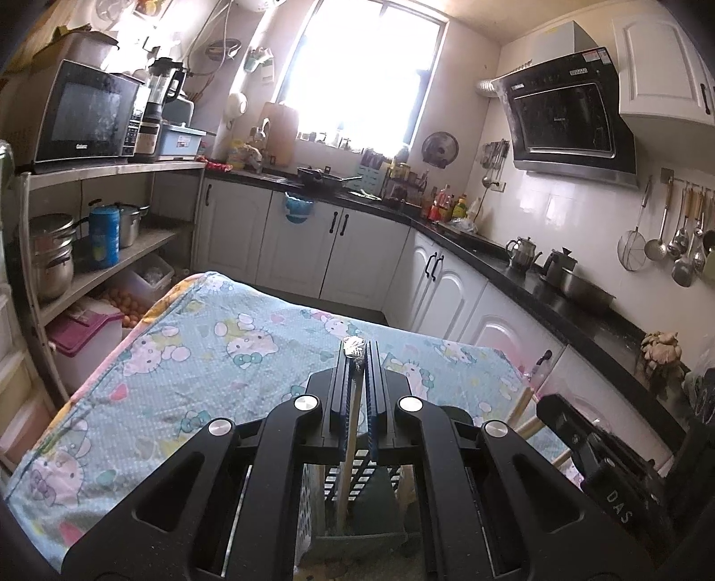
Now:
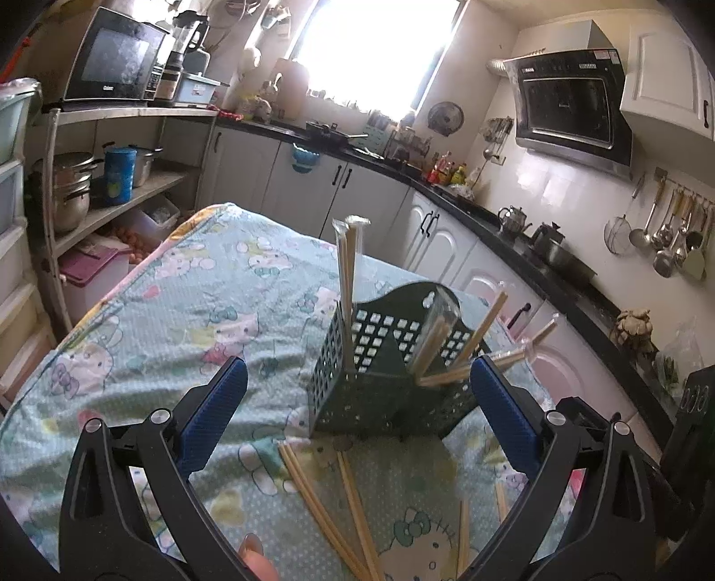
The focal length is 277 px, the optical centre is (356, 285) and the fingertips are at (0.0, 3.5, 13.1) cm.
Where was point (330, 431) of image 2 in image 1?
[320, 559]
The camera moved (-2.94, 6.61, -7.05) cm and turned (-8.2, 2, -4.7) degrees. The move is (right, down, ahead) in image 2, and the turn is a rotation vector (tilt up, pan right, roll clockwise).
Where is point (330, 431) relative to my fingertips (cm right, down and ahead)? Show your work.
Match in image 1: (320, 559)
Lens distortion: too large to triangulate
Depth ~ 24.9 cm
Right of the camera ~ -2.7 cm
Down from the camera ~ 14.7 cm
Offset = (right, down, depth) - fingertips = (-2.7, 14.7, 24.9) - (0.0, 3.5, 13.1) = (-2.7, 11.2, 11.8) cm
Would closing now pinch that exact spot? no
